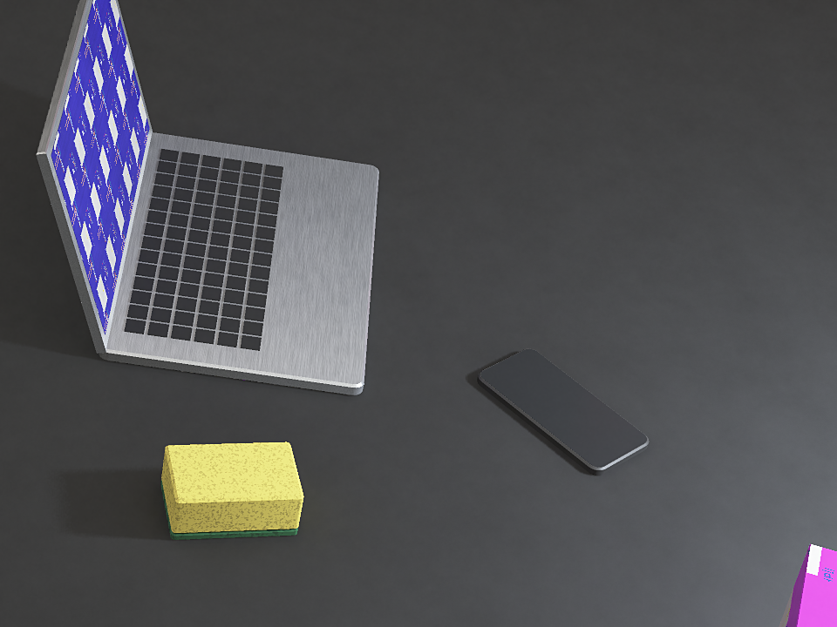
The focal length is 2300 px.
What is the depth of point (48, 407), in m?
1.80
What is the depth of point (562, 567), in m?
1.75
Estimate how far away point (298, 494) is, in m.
1.71
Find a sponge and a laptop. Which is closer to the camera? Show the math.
Sponge: pixel (231, 490), depth ≈ 170.1 cm
Laptop: pixel (203, 233), depth ≈ 198.5 cm
Depths: 170.1 < 198.5
Answer: sponge
